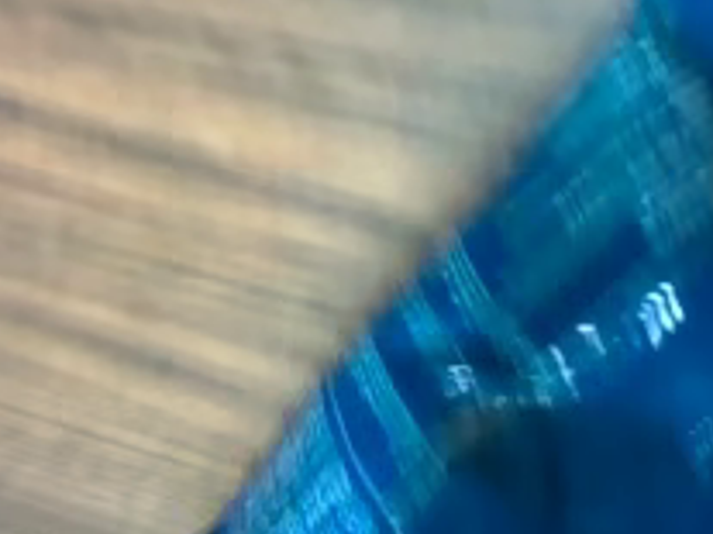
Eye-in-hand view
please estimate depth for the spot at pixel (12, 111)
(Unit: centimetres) About 15.0 centimetres.
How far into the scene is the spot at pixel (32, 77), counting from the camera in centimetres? The camera is 14.6 centimetres from the spot at pixel (32, 77).
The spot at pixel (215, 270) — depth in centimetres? Roughly 14.7 centimetres from the viewpoint.
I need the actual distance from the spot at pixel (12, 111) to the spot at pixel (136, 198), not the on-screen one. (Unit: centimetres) I get 1.8 centimetres.
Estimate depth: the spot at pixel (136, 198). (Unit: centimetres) It's 14.7 centimetres away.
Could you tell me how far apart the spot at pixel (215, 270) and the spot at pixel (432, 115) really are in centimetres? Close to 3.8 centimetres.
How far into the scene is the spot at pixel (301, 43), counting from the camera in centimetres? Roughly 12.8 centimetres from the viewpoint.
